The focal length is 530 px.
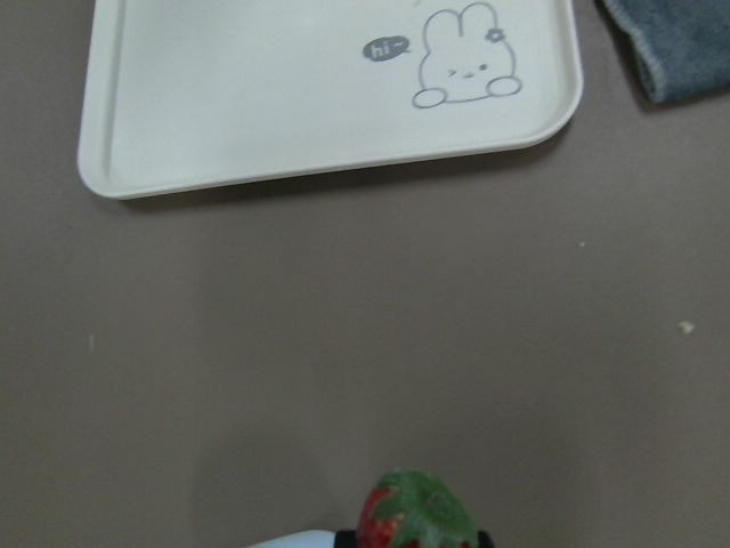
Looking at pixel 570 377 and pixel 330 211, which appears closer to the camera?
pixel 570 377

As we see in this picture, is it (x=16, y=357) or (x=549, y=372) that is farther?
(x=16, y=357)

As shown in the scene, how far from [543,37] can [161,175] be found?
24.2 centimetres

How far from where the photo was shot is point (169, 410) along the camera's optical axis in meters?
0.300

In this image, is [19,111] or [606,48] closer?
[606,48]

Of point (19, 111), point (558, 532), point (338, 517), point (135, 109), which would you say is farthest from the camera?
point (19, 111)

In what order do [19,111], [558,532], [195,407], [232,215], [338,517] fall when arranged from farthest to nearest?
[19,111], [232,215], [195,407], [338,517], [558,532]

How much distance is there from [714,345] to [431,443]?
0.138 m

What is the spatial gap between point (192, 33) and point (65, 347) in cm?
22.1

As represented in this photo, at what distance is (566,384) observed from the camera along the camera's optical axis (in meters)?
0.252

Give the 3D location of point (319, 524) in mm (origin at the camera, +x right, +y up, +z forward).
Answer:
(-23, -127, 265)

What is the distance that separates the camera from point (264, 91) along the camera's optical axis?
33.0 centimetres

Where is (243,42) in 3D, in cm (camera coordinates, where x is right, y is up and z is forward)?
(-8.0, 14.9, 34.4)

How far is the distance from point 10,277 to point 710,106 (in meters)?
0.426

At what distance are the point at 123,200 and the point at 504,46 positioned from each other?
25.2 cm

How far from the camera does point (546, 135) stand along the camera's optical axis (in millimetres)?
269

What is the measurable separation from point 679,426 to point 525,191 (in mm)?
132

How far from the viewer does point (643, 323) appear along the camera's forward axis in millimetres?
249

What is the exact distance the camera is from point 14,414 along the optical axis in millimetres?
325

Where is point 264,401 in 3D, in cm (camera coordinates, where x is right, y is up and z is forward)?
(-5.6, -7.0, 28.7)

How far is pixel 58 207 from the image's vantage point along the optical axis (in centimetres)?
35.2

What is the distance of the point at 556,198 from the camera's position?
0.272 meters

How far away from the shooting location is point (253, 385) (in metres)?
0.291
